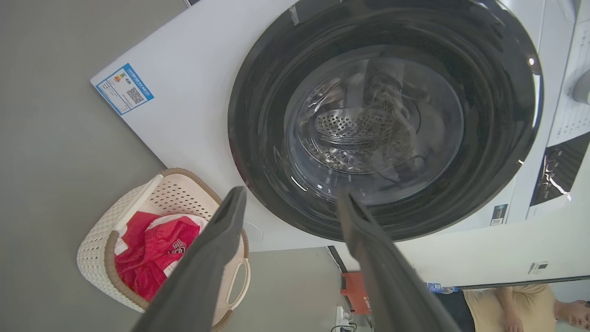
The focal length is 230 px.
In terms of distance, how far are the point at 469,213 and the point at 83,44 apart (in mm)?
853

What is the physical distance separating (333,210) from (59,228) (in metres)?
0.50

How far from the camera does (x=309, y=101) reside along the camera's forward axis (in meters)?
0.40

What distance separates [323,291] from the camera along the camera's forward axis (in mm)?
1199

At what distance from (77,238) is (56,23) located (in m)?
0.42

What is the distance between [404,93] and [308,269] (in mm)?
990

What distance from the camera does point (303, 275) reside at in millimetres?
1055

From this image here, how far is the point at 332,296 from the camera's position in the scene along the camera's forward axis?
1279 millimetres

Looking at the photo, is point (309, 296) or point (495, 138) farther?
point (309, 296)

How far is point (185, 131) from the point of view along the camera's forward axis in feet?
1.54

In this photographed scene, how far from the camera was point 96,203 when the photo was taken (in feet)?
1.39

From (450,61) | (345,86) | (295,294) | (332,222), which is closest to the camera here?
(450,61)

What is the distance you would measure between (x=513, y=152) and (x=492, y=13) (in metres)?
0.21

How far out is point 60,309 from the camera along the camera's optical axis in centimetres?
34.3

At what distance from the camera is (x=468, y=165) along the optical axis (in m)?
0.38

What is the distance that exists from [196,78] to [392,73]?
32.8cm

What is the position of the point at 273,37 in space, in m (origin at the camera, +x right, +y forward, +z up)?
(-0.028, 0.311, 0.170)

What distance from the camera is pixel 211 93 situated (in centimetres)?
40.3

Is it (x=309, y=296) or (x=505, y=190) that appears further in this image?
(x=309, y=296)

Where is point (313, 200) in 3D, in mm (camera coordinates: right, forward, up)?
(42, 491, -91)

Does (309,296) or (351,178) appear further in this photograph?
(309,296)

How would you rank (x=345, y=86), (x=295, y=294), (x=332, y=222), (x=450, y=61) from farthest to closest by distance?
(x=295, y=294)
(x=332, y=222)
(x=345, y=86)
(x=450, y=61)

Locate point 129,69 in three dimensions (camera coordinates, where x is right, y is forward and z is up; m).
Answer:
(-0.303, 0.404, 0.165)
